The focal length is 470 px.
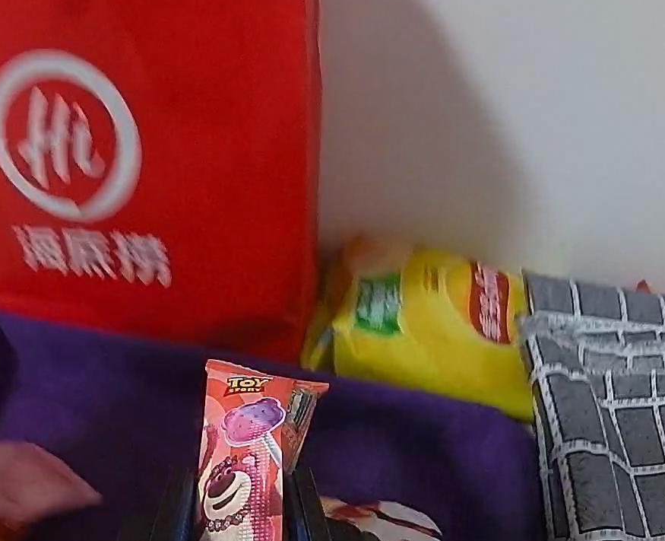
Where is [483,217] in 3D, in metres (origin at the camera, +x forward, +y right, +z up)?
(0.317, 0.106, 0.039)

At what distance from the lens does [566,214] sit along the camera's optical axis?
0.308m

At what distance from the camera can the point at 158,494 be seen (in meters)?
0.200

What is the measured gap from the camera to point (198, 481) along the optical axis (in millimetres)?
98

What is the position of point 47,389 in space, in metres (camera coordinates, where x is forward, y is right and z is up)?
(0.240, -0.172, -0.068)

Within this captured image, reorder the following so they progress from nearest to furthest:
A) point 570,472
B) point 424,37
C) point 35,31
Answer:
point 35,31, point 570,472, point 424,37

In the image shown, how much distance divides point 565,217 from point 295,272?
21.4 centimetres

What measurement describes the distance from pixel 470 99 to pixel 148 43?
0.194m

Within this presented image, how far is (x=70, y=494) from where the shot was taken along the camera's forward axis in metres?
0.179

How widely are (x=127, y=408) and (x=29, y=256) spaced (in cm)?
10.5

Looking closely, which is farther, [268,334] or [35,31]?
[268,334]

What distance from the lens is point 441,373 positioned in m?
0.249

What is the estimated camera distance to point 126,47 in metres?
0.152

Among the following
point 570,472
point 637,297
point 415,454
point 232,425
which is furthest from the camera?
point 637,297

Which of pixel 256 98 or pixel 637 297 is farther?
pixel 637 297

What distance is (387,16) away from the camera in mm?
245

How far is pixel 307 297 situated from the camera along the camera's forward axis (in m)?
0.245

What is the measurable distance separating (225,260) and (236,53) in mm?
96

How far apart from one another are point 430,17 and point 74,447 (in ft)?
1.043

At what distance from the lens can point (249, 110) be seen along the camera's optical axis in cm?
16.6

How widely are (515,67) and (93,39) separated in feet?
0.753

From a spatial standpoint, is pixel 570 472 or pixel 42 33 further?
pixel 570 472

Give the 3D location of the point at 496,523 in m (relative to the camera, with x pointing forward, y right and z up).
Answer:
(0.184, 0.081, -0.109)
